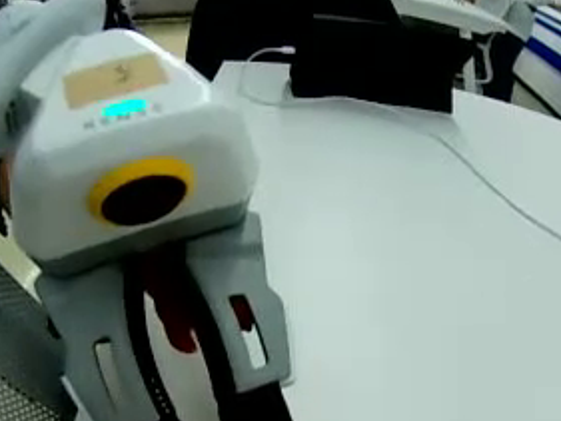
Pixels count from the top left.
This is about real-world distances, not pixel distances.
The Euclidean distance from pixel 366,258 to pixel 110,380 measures 22.1 centimeters.
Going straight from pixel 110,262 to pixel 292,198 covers 23.7 centimeters.
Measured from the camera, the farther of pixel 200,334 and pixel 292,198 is pixel 292,198.
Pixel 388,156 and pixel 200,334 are 34.0 centimeters apart.
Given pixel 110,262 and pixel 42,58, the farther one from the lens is pixel 110,262.
